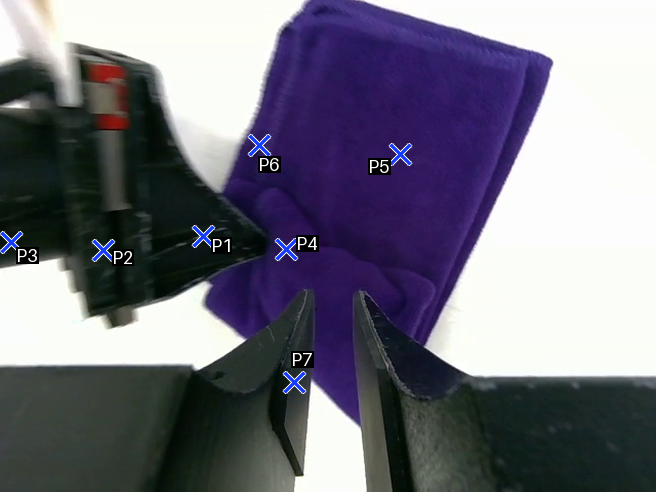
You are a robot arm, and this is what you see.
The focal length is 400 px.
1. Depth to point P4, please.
approx. 23.3 centimeters
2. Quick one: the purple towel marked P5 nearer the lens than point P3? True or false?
false
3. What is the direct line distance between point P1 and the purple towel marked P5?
approx. 12.1 centimeters
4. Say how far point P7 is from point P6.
approx. 21.3 centimeters
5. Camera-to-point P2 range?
approx. 15.4 centimeters
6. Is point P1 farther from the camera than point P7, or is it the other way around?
point P1
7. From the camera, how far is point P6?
approx. 25.7 centimeters
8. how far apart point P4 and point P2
approx. 10.0 centimeters
